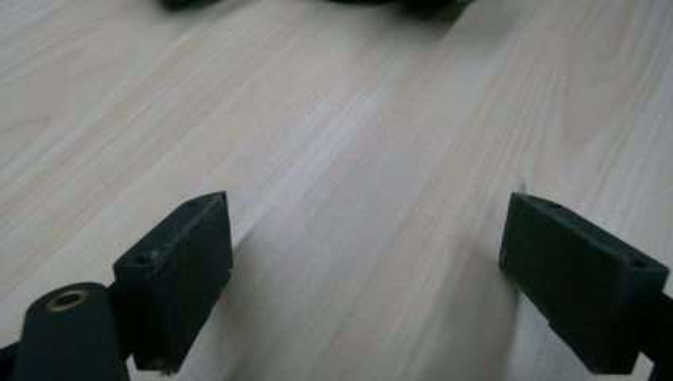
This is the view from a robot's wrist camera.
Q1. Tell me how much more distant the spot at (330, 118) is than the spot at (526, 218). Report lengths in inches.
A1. approx. 2.0 in

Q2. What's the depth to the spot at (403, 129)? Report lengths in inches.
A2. approx. 5.0 in

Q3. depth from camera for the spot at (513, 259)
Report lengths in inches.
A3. approx. 3.3 in

